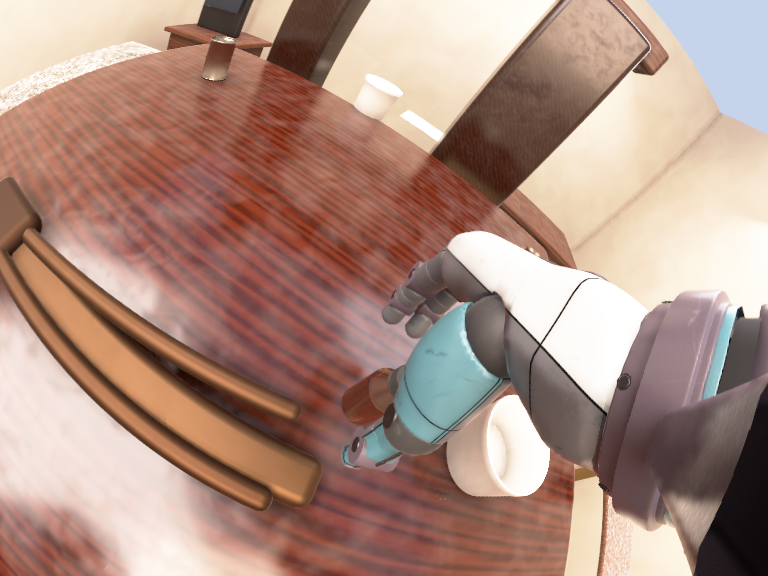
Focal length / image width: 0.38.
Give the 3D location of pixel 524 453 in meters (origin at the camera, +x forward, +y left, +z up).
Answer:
(0.280, -0.164, -0.193)

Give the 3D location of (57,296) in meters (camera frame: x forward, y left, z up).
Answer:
(0.128, 0.256, -0.007)

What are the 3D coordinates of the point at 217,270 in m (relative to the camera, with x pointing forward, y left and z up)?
(0.253, 0.160, 0.017)

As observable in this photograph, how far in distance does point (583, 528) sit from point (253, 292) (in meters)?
1.826

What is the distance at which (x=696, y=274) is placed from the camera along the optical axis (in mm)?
1049

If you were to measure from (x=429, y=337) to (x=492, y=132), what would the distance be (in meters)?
0.827

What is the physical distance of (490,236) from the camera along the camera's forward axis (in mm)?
134

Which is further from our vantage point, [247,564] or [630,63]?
[630,63]

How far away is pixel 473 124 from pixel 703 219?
6.168ft

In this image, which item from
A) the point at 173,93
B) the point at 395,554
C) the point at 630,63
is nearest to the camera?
the point at 395,554

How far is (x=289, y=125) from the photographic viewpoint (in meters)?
0.458

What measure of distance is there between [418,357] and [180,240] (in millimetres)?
268

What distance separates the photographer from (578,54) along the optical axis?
0.483m

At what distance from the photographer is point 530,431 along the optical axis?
0.285 meters

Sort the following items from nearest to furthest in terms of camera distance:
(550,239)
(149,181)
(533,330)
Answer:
1. (533,330)
2. (149,181)
3. (550,239)

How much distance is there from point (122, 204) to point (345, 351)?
0.967 feet

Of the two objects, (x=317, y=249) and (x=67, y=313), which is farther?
(x=317, y=249)

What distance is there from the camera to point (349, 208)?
406 mm

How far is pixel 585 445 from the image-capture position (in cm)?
5.4

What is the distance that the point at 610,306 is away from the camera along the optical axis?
0.200 ft

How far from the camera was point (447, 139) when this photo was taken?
0.783 meters

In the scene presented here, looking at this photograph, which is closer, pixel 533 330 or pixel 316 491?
pixel 533 330

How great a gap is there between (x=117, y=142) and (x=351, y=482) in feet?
1.617
